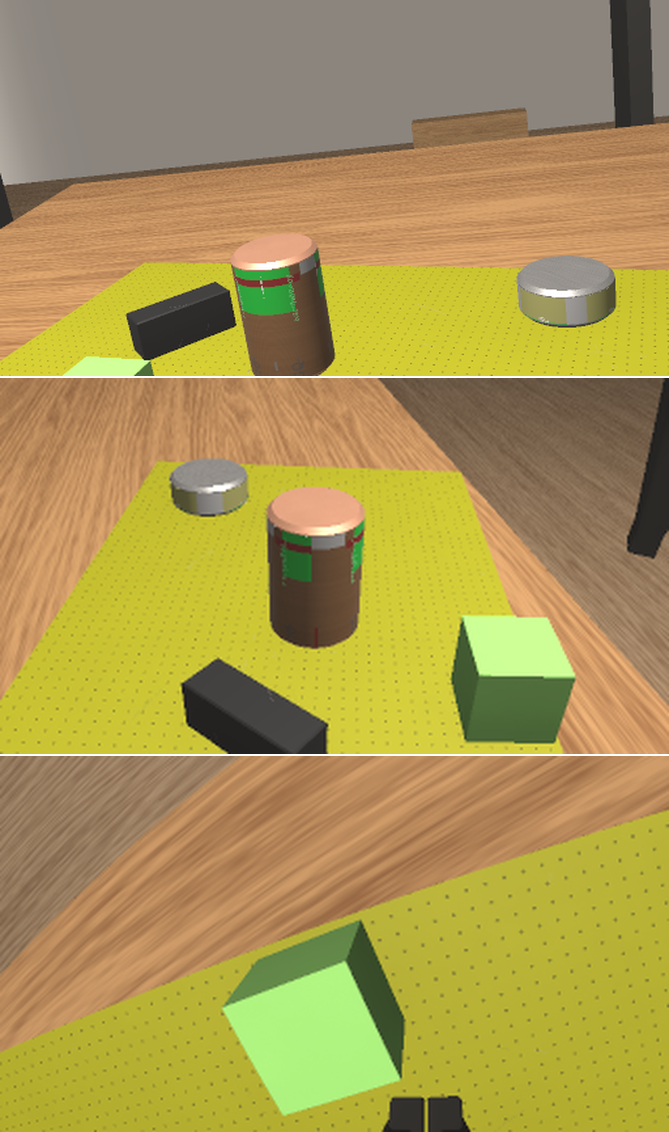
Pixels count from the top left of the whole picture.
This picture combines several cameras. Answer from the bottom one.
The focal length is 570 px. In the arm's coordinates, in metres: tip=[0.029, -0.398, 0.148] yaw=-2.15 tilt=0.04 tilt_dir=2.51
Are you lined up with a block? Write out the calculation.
Block: pixel (320, 1020)
Where the gripper would land: (425, 909)
Gap right in the picture ≈ -0.045 m
Gap up in the picture ≈ -0.031 m
Picture right, in the arm's axes = (cos(yaw), sin(yaw)) = (cos(-2.15), sin(-2.15)) = (-0.547, -0.837)
Picture up, in the arm's axes = (-sin(yaw), cos(yaw)) = (0.837, -0.547)
Move = gap right * picture right + gap up * picture up = -0.045 * (-0.547, -0.837) + (-0.031) * (0.837, -0.547) = (-0.001, 0.055) m
Goal = tip + move = (0.029, -0.398) + (-0.001, 0.055) = (0.028, -0.343) m
Length of the move = sqrt((-0.001)^2 + 0.055^2) = 0.055 m
Lined up (within 0.02 m)? 0.055 >= 0.02, so no
